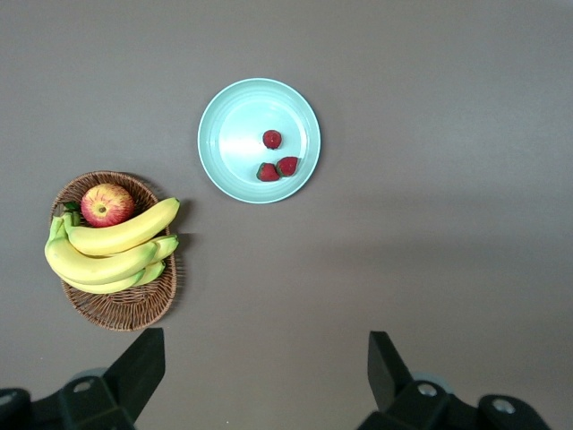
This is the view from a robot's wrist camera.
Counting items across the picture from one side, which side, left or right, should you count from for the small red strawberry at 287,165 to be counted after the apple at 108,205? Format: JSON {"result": "left"}
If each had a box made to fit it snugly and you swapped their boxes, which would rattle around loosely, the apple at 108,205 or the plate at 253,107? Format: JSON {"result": "the apple"}
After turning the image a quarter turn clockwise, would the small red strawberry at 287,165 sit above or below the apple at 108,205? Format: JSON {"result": "below"}
